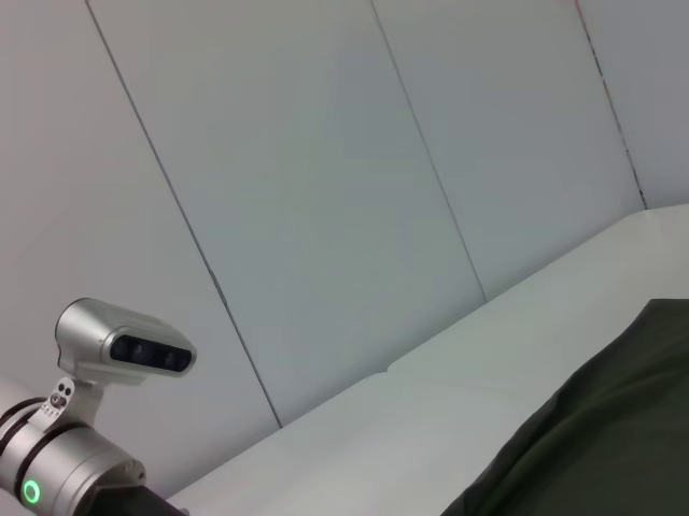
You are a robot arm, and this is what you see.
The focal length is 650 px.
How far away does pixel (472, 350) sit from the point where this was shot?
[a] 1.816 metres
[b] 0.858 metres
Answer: [b]
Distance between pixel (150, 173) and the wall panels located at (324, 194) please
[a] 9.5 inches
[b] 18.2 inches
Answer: [a]
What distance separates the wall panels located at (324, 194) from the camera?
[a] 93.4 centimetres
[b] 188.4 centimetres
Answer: [a]
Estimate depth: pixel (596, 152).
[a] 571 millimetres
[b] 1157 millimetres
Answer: [b]
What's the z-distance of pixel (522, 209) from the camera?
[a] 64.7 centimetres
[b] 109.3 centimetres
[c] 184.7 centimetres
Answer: [b]
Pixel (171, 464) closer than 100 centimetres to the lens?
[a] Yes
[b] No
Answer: [a]
